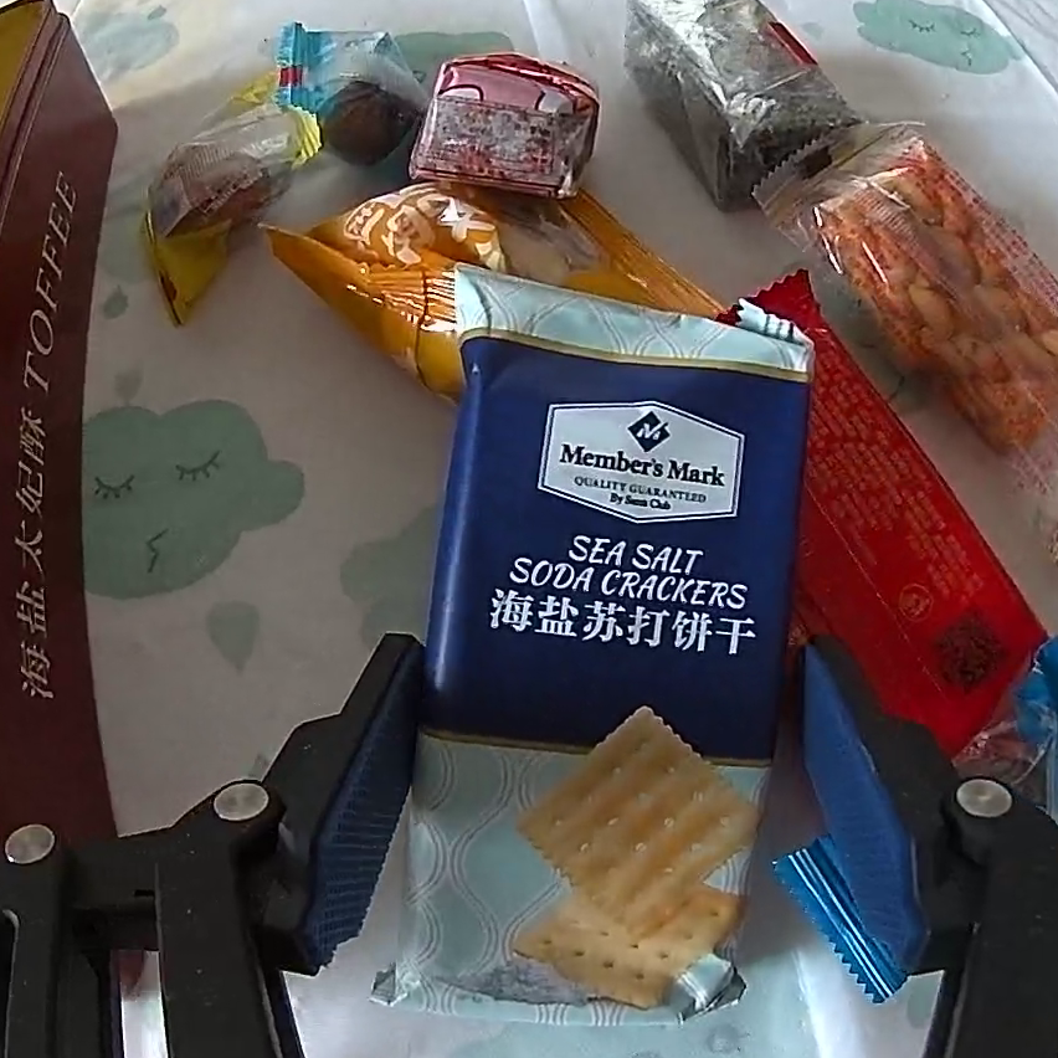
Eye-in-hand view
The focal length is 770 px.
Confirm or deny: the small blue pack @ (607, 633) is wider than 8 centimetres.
no
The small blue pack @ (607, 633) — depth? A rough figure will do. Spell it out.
eleven centimetres
